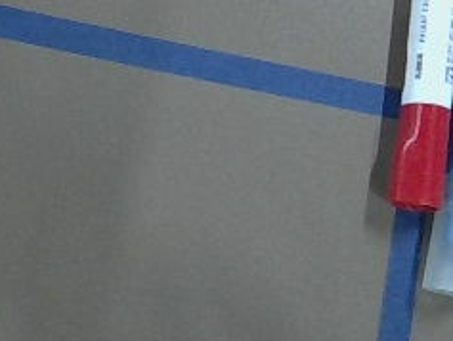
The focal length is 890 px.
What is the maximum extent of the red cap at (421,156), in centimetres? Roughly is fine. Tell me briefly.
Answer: Roughly 3 centimeters.
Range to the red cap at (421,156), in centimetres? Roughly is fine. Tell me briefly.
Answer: I'd say 27 centimeters.
